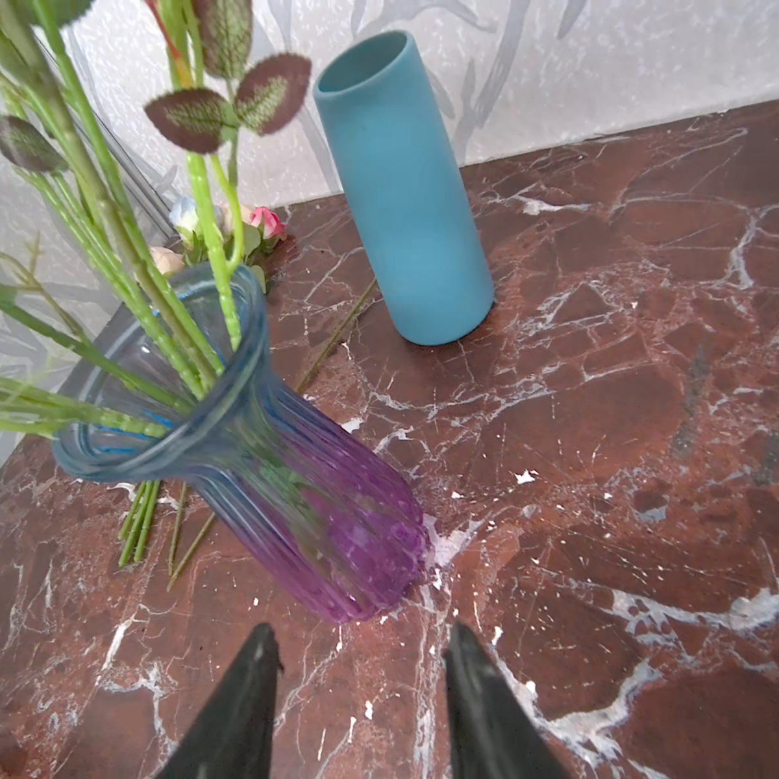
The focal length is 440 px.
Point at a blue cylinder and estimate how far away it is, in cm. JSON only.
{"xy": [390, 144], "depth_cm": 28.3}
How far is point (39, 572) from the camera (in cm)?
47.3
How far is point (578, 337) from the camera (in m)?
0.360
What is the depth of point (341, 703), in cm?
28.3
